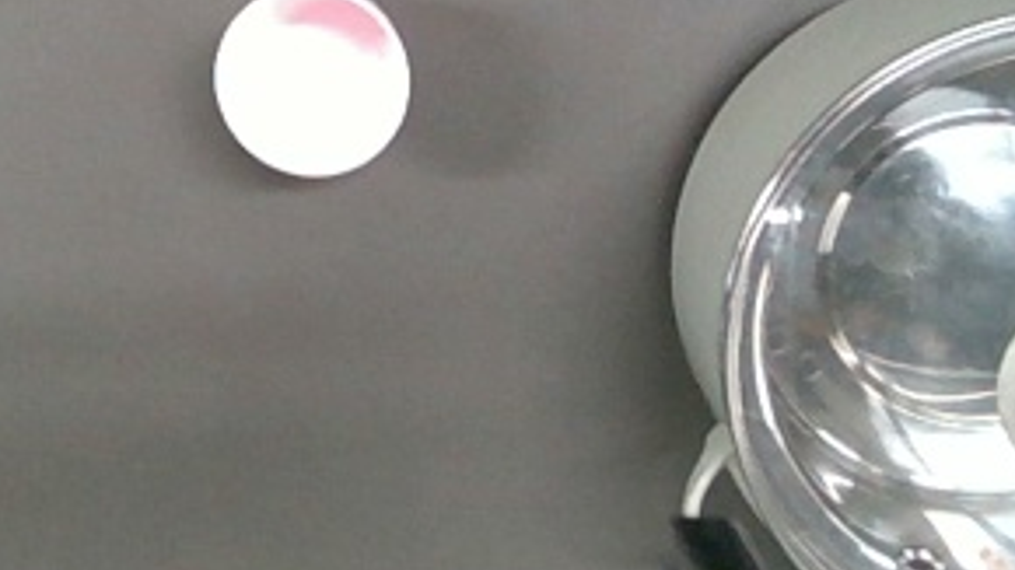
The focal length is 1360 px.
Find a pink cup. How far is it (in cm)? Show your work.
Location: (313, 82)
Endpoints: (211, 82), (411, 82)
Size in the image = 411 - 211 = 200 px
Physical size ≈ 8.7 cm
Depth = focal length · physical size / size in the image = 1360 · 8.7 / 200 = 59.2 cm
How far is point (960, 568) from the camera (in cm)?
48.5
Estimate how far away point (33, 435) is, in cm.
66.6
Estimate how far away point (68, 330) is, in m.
0.655
